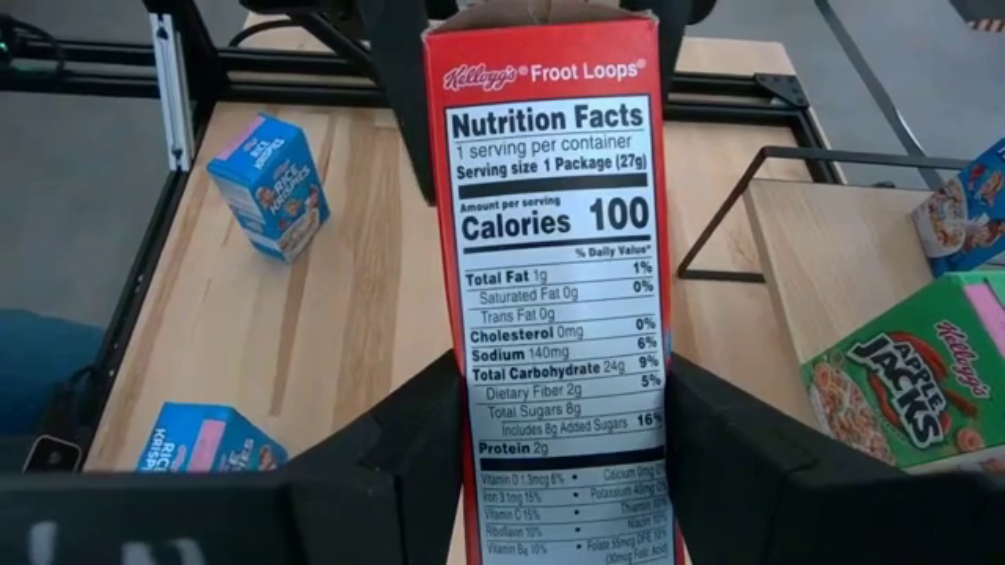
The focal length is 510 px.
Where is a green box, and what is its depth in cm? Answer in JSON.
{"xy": [905, 383], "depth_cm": 25.0}
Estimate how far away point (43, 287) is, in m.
1.31
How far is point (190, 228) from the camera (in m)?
0.52
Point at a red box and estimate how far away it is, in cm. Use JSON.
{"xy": [542, 68], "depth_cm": 8.9}
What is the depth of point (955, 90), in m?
2.27
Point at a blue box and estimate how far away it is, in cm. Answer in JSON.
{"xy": [961, 214], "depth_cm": 35.8}
